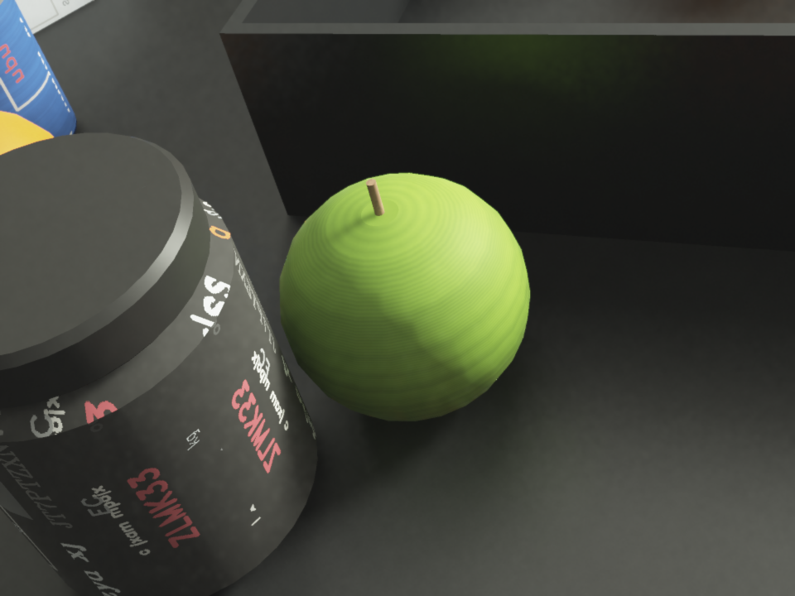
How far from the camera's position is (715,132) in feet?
0.946

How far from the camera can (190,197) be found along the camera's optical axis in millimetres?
226

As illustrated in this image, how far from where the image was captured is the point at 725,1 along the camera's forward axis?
0.399m

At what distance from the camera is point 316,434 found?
301mm

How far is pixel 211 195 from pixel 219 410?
167 mm

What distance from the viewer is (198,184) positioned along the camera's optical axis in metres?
0.393

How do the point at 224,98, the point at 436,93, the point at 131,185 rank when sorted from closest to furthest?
1. the point at 131,185
2. the point at 436,93
3. the point at 224,98

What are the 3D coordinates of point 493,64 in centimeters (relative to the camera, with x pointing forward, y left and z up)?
(29.4, -2.7, 6.5)

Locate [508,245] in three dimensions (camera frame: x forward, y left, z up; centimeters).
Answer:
(27.1, -2.8, 1.4)

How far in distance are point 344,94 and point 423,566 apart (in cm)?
14.2

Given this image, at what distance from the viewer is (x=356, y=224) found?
26.4 centimetres

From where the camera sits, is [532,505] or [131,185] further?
[532,505]

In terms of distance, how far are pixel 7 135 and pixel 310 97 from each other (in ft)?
0.316

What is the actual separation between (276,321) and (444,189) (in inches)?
3.47

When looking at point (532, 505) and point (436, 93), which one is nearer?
point (532, 505)

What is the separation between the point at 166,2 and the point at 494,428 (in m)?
0.301

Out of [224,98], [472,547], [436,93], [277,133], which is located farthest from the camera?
[224,98]

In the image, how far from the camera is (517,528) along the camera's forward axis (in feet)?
0.876

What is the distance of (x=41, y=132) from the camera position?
34.6cm

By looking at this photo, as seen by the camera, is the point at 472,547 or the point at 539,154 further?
the point at 539,154

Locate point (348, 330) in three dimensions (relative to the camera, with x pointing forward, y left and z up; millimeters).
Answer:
(258, 12, -8)

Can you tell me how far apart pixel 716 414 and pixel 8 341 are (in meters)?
0.178

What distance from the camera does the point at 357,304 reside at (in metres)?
0.256
